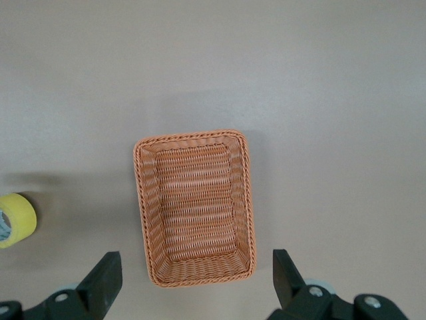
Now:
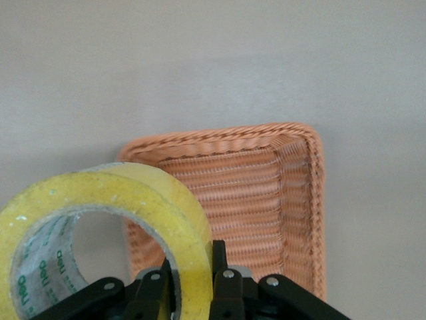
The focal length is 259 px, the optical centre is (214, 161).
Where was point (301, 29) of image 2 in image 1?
[241, 74]
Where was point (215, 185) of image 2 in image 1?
[191, 167]
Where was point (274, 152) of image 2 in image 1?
[225, 147]
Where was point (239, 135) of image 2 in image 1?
[199, 135]
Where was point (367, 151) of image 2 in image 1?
[286, 147]
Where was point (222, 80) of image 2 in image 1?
[195, 104]
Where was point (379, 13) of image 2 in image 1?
[289, 64]
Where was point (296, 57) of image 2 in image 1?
[239, 90]
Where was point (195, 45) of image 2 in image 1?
[179, 85]
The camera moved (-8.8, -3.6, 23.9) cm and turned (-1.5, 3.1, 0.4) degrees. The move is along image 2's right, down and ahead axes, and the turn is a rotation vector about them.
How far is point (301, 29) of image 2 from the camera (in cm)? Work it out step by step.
Same point in image 1: (241, 74)
Lens distortion: small
With the camera's turn undone = (241, 74) rotated by (1.5, -3.1, -0.4) degrees = (226, 67)
Disparity in x = 226 − 301 = -75 px
Pixels from centre = 226 − 214 = 12 px
Depth = (focal length × move right − pixels from centre × move ahead) ÷ disparity = (259 × (-8.8) − 12 × 23.9) ÷ (-75) = (-2279.2 − 286.8) ÷ (-75) = -2566 ÷ (-75) = 34.2 cm
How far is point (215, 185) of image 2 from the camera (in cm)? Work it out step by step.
Same point in image 1: (191, 167)
Lens distortion: small
With the camera's turn undone = (191, 167) rotated by (1.5, -3.1, -0.4) degrees = (177, 160)
Disparity in x = 177 − 215 = -38 px
Pixels from centre = 177 − 214 = -37 px
Depth = (focal length × move right − pixels from centre × move ahead) ÷ disparity = (259 × (-8.8) − (-37) × 23.9) ÷ (-38) = (-2279.2 − (-884.3)) ÷ (-38) = -1394.9 ÷ (-38) = 36.7 cm
